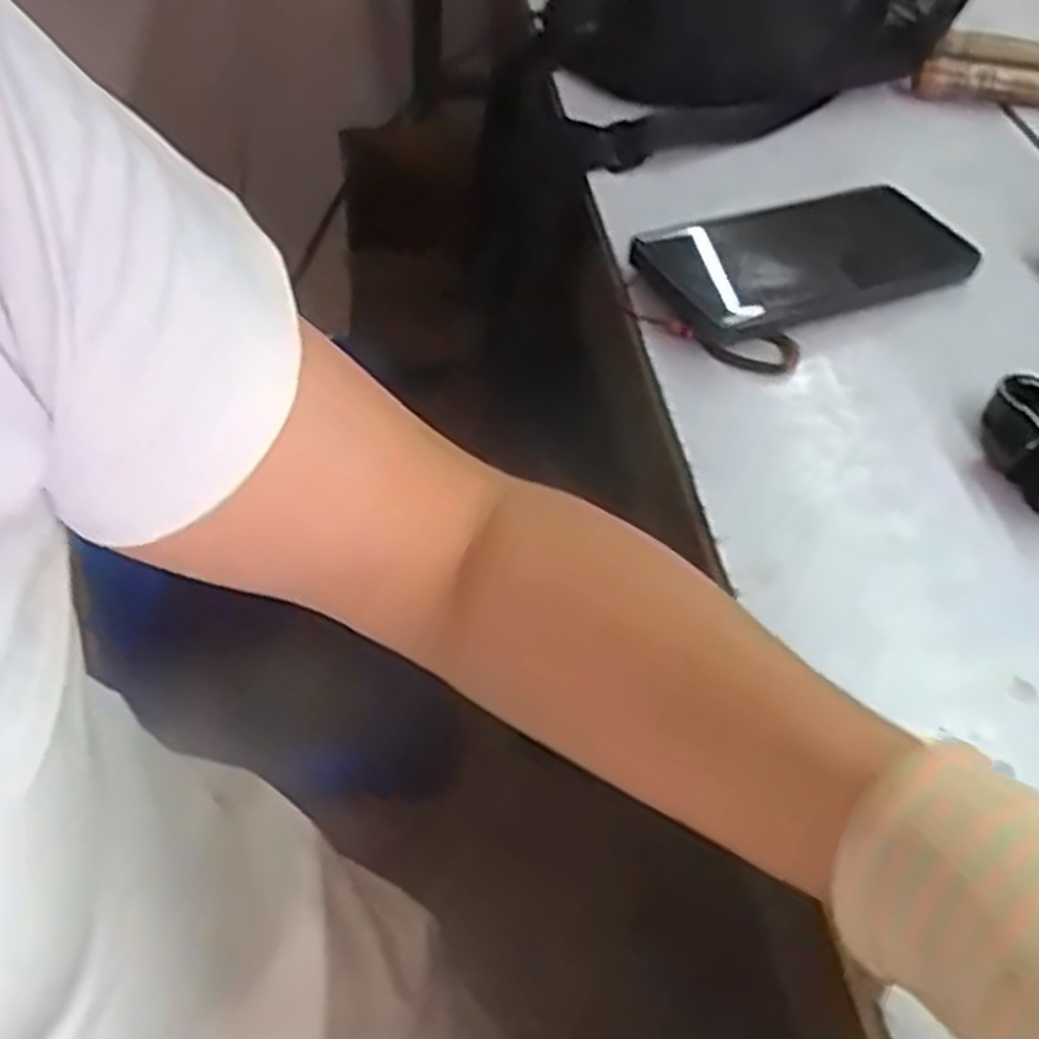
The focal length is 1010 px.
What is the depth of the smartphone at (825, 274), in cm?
49.2
